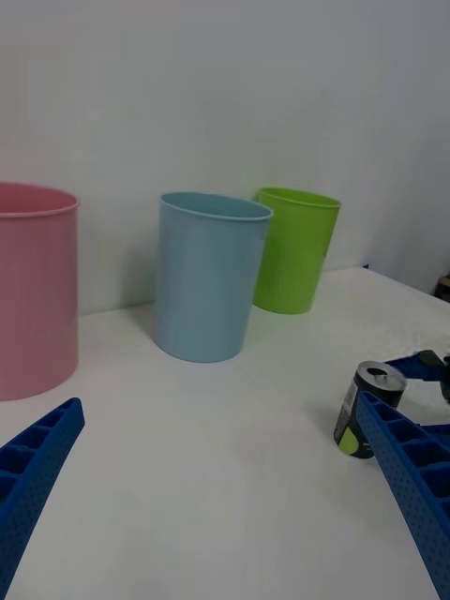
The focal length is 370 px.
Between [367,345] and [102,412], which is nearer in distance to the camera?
[102,412]

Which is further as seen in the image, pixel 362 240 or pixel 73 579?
pixel 362 240

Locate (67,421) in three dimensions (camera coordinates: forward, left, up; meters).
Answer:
(0.135, 0.057, -0.044)

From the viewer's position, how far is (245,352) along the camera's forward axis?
1.870 ft

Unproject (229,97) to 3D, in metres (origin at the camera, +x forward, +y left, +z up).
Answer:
(0.590, -0.009, 0.329)

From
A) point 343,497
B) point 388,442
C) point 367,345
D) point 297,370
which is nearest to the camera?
point 388,442

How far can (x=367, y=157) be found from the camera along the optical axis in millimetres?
875

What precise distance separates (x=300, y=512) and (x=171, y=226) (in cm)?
33.9

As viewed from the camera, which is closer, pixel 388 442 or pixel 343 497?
pixel 388 442

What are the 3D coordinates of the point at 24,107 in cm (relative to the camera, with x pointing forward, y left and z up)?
(44.3, 24.1, 23.6)

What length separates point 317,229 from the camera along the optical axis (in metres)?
0.639

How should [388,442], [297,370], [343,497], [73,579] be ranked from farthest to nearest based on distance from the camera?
[297,370] > [343,497] > [73,579] > [388,442]

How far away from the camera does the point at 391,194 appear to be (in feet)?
3.316

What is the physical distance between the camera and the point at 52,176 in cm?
49.0

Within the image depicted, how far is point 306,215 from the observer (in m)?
0.627

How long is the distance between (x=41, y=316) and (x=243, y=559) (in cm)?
29.8

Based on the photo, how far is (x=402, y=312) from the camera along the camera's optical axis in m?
0.797

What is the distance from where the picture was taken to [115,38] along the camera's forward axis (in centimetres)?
45.9

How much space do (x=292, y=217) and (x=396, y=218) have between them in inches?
23.89

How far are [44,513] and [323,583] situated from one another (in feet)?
0.761

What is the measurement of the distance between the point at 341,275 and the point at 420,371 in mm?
597

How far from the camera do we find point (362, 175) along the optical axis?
2.949 feet

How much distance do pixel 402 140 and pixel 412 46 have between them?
0.663 feet
